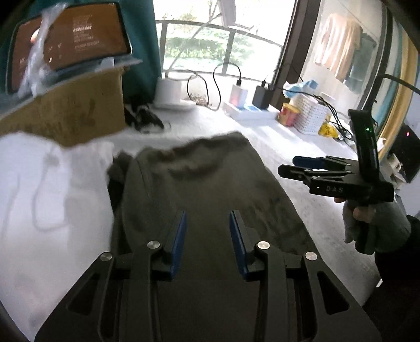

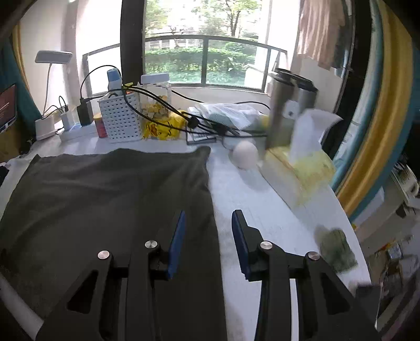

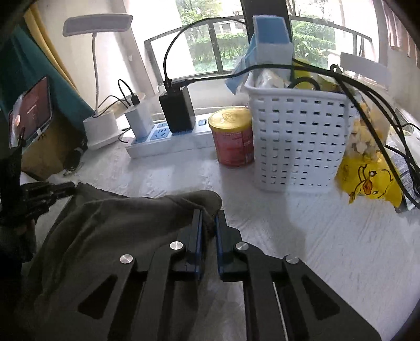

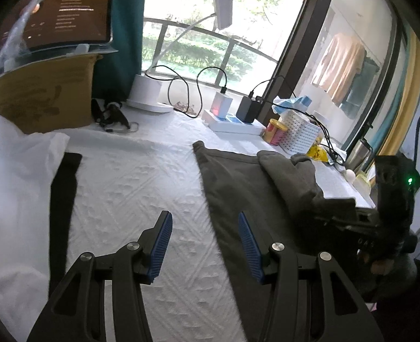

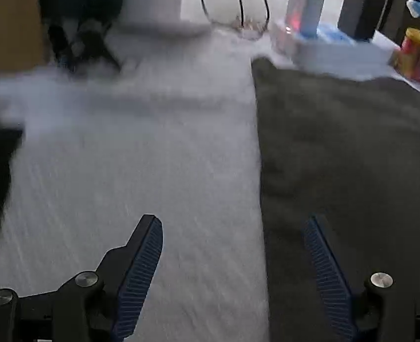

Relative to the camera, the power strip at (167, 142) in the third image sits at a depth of 23.7 centimeters.
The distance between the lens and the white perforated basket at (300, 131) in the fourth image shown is 39.5 centimeters.
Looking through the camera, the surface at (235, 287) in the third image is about 10.5 centimeters away.
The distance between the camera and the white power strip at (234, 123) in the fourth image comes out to 39.6 centimeters.
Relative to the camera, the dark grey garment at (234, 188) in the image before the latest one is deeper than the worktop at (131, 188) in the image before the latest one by 5.4 centimeters.
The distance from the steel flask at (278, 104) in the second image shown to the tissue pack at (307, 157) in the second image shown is 9.7 centimeters.
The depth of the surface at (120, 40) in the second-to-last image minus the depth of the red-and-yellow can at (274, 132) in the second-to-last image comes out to -19.8 centimeters.
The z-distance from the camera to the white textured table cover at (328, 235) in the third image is 11.1 centimeters.
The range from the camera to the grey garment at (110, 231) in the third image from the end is 13.7 centimeters.
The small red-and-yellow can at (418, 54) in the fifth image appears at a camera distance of 30.3 centimeters.
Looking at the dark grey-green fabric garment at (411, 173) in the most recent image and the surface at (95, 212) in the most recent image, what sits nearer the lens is the surface at (95, 212) in the most recent image.
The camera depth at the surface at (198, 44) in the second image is 132.4 centimeters.
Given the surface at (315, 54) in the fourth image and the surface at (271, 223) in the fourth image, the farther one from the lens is the surface at (315, 54) in the fourth image.
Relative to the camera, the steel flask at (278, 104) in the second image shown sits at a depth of 22.9 centimeters.
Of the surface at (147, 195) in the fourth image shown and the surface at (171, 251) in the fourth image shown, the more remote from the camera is the surface at (147, 195) in the fourth image shown.
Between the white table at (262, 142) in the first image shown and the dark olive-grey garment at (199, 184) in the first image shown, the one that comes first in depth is the dark olive-grey garment.
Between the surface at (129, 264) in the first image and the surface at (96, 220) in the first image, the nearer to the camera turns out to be the surface at (129, 264) in the first image.
